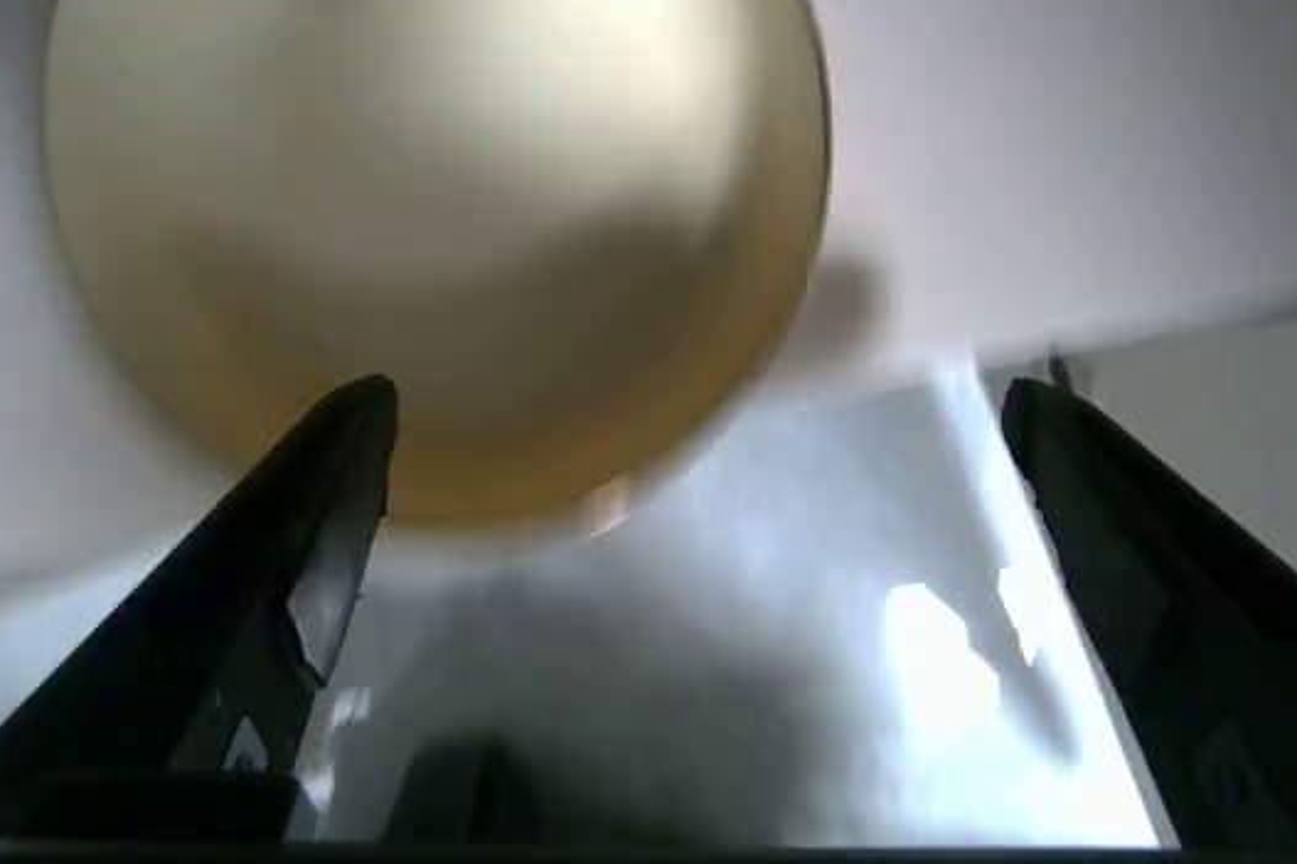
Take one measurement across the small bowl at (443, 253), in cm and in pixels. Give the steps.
Real size ≈ 15.8 cm
Edges: (65, 253), (815, 253)
Apparent size = 815 − 65 = 750 px
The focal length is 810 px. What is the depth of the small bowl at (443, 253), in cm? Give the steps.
Depth = focal length × real size ÷ apparent size = 810 × 15.8 ÷ 750 = 17.1 cm
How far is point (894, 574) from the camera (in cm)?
56.8
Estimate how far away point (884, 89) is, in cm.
16.9
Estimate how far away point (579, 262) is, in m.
0.183
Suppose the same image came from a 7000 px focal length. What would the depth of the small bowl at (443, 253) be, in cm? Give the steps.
Depth = focal length × real size ÷ apparent size = 7000 × 15.8 ÷ 750 = 147.5 cm
